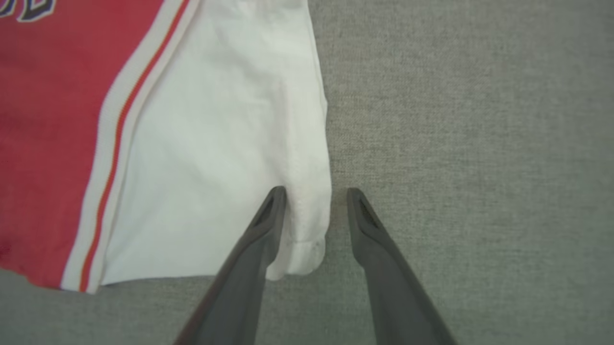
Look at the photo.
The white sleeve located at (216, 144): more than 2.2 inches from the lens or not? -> yes
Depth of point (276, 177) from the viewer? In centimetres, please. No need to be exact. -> 12
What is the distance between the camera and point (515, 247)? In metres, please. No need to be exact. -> 0.11
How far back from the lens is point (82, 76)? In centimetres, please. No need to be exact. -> 11
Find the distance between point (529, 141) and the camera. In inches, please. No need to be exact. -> 4
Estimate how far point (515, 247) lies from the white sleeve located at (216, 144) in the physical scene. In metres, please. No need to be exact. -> 0.15
